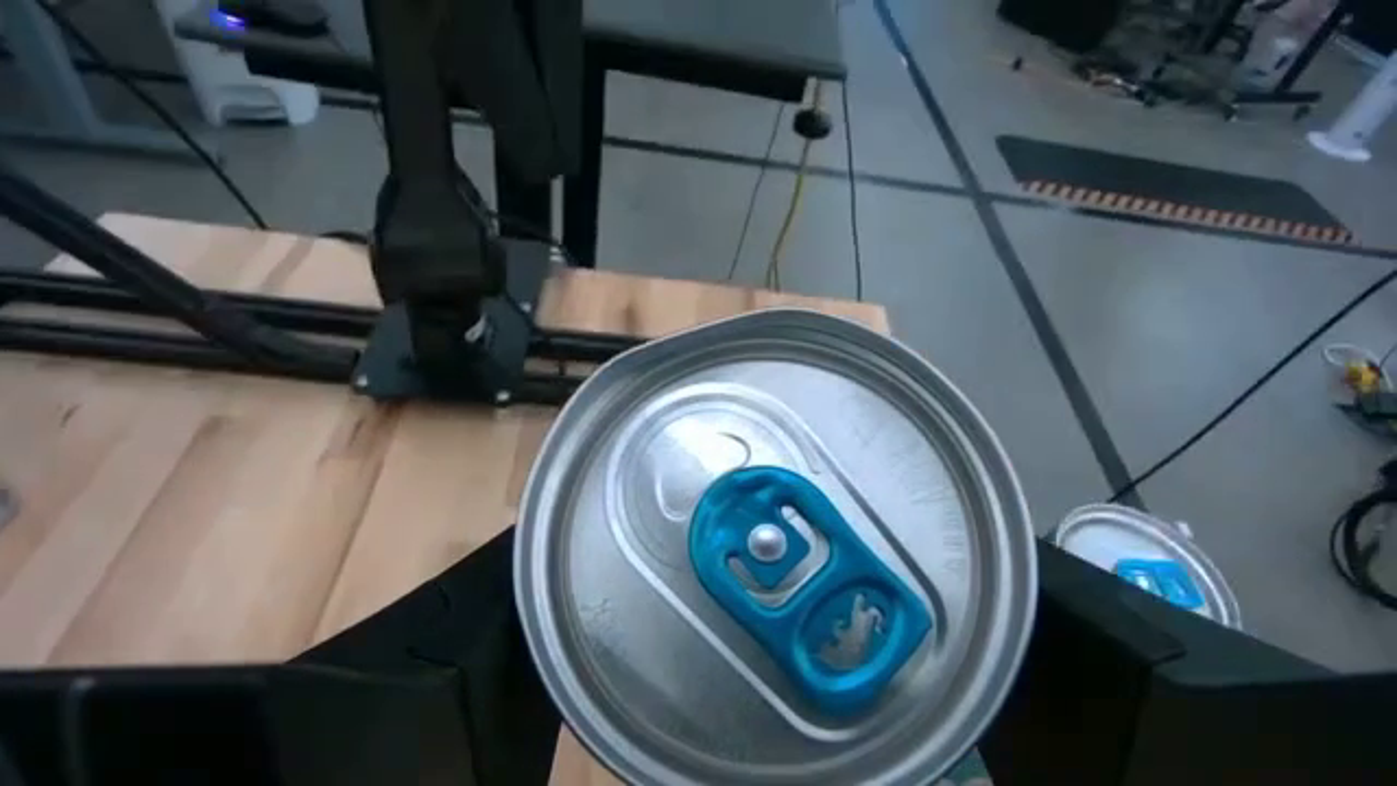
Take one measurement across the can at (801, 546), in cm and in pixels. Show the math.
Actual span: about 5.8 cm
Edge pixels: (515, 549), (1033, 545)
Span in pixels = sqrt((1033 - 515)^2 + (549 - 545)^2) = 518 px
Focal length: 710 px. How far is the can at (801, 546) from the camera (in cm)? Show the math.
Depth = focal length * actual span / span in pixels = 710 * 5.8 / 518 = 7.9 cm
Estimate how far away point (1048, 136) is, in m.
3.067
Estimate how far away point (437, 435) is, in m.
0.545
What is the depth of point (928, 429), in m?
0.087
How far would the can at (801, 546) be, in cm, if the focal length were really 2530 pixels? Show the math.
Depth = focal length * actual span / span in pixels = 2530 * 5.8 / 518 = 28.3 cm
